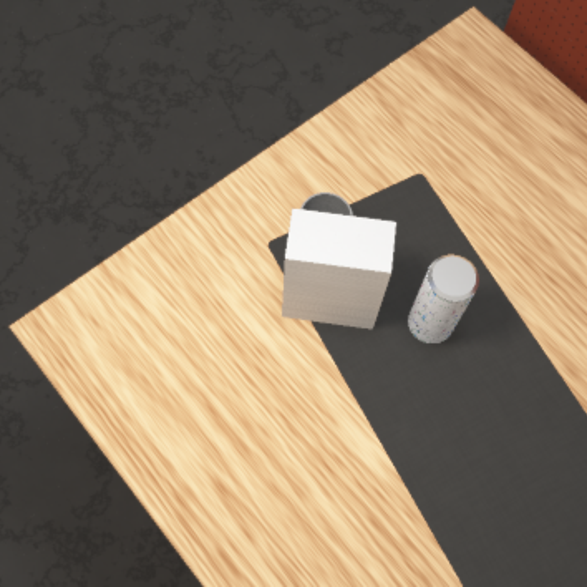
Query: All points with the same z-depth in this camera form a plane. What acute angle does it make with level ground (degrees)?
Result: 24
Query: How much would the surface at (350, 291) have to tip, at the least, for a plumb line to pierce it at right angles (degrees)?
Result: 90
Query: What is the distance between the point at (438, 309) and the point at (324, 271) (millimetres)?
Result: 130
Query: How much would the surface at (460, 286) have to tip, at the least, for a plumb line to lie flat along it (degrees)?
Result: 89
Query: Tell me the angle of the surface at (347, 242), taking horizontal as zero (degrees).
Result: 0
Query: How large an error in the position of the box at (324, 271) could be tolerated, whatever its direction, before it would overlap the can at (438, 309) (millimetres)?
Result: 40
